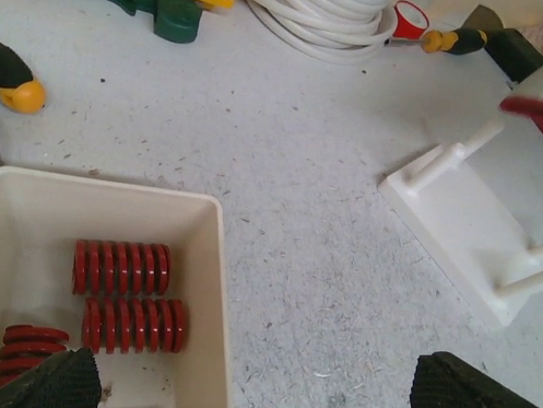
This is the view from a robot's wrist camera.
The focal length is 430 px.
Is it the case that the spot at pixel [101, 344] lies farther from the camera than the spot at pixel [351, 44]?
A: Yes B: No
B

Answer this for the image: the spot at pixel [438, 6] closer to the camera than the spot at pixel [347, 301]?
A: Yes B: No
B

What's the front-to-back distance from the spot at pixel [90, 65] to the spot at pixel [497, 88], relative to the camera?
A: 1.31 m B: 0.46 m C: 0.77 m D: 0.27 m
D

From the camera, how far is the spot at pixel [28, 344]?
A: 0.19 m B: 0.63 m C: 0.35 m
A

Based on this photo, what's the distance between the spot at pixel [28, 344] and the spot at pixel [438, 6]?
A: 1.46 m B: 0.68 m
B

